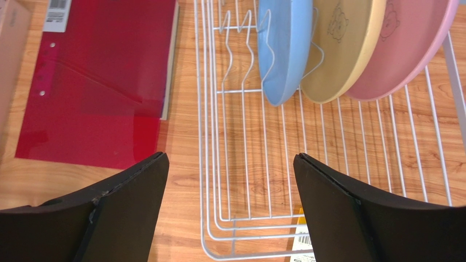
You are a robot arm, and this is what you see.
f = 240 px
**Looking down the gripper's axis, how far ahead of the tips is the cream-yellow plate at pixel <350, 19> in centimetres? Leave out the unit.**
18.1

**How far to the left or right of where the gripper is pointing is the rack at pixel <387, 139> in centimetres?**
right by 25.4

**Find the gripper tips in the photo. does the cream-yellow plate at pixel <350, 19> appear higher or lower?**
higher

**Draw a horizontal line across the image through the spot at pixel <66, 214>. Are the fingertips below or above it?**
above

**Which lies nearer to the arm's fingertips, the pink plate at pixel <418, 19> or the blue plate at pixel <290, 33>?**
blue plate

